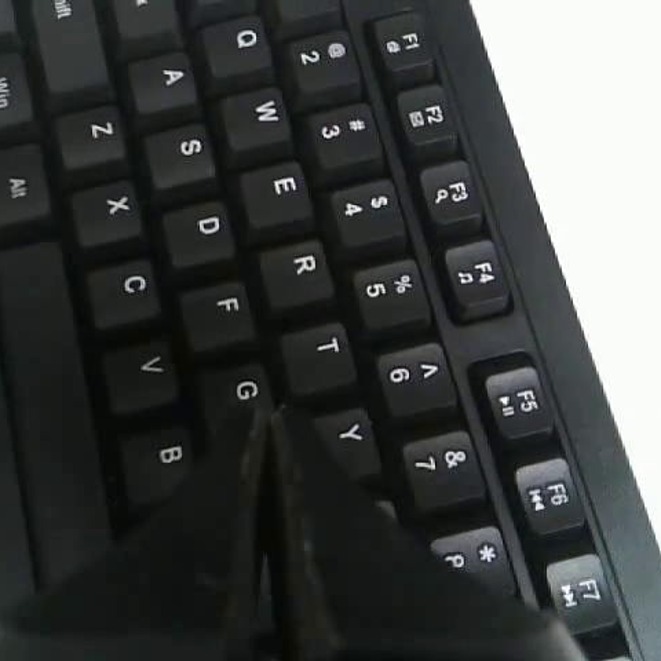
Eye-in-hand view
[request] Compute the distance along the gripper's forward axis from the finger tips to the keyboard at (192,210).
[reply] 49 millimeters.
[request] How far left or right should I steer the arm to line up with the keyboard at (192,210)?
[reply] 16 millimeters left, roughly.
